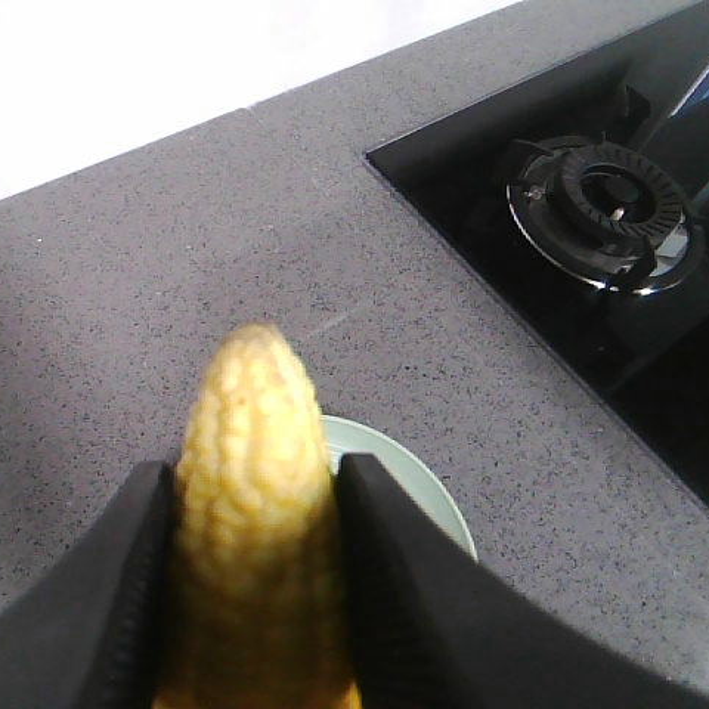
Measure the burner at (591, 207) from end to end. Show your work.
Real size ≈ 19.1 cm
Opposite edges: (502, 162), (699, 261)
Apparent size = √((699 − 502)² + (261 − 162)²) = 220 px
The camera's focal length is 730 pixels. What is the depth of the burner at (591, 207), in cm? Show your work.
Depth = focal length × real size / apparent size = 730 × 19.1 / 220 = 63.4 cm
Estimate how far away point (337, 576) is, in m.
0.109
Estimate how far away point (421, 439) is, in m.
0.524
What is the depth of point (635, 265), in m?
0.616
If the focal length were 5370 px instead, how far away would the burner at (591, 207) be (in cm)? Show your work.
Depth = focal length × real size / apparent size = 5370 × 19.1 / 220 = 466.2 cm
